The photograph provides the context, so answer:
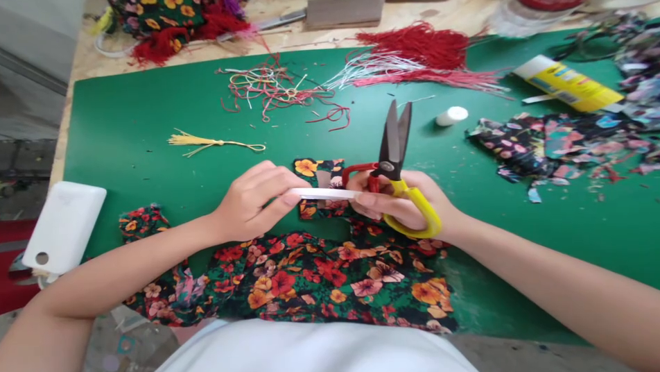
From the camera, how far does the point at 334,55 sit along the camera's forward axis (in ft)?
0.977

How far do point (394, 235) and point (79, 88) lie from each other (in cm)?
51.4

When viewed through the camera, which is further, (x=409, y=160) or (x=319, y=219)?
(x=409, y=160)

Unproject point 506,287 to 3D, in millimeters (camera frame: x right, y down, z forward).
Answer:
(160, 132, 290)

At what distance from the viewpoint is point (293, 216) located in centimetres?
26.4

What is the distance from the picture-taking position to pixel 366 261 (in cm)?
26.6

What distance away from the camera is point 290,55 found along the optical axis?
29.0cm

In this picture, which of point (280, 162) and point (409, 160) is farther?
point (409, 160)

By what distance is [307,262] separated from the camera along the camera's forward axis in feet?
0.820

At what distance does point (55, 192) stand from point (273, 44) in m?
0.396

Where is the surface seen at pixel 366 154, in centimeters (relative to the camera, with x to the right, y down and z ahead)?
(3.8, -4.9, 29.1)

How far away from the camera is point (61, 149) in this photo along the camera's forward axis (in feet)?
0.717

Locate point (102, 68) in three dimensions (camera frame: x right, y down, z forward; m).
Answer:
(-0.343, -0.247, 0.247)

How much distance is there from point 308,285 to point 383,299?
7.1cm

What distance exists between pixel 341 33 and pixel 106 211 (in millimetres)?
449

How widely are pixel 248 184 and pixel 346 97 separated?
0.647 ft

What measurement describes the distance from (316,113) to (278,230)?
196mm

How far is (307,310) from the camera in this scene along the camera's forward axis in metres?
0.246

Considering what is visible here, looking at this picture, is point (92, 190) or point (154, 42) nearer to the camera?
point (92, 190)

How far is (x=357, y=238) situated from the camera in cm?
26.5

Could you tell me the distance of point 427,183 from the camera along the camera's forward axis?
222mm
